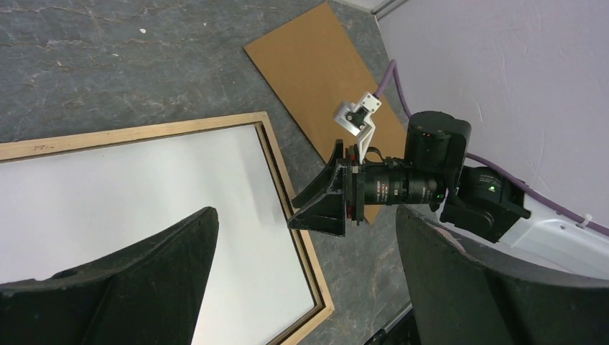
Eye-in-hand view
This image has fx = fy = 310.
**How far forward of the tool tip is the rail located at x=276, y=161, along the tool axis?**
24.5 cm

**how much to nudge the hand left or right for the rail located at x=276, y=161**
4.8 cm left

